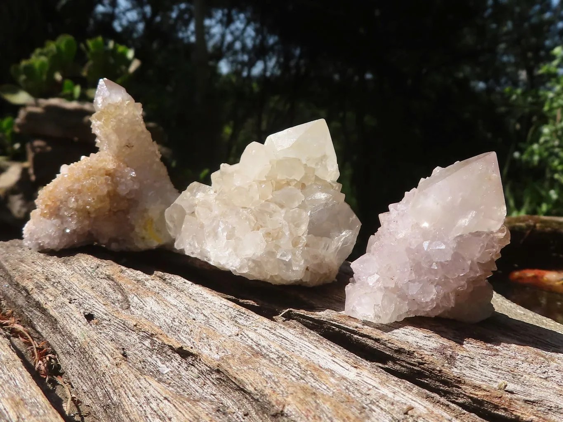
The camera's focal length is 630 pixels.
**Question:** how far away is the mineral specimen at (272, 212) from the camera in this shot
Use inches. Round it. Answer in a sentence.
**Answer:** From where the picture was taken, the mineral specimen at (272, 212) is about 8 inches away.

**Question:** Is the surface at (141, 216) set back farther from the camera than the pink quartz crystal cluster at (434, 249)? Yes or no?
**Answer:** yes

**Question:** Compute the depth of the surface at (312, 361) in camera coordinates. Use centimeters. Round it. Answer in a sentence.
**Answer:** From the viewpoint of this photo, the surface at (312, 361) is 16 centimeters away.

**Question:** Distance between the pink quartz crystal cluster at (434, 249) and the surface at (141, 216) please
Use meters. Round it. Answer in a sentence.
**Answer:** Measured point to point, the pink quartz crystal cluster at (434, 249) and the surface at (141, 216) are 0.10 meters apart.

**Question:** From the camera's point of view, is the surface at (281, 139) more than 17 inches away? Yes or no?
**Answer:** no

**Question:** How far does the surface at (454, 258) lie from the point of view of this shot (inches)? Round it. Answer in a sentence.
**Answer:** From the viewpoint of this photo, the surface at (454, 258) is 7 inches away.

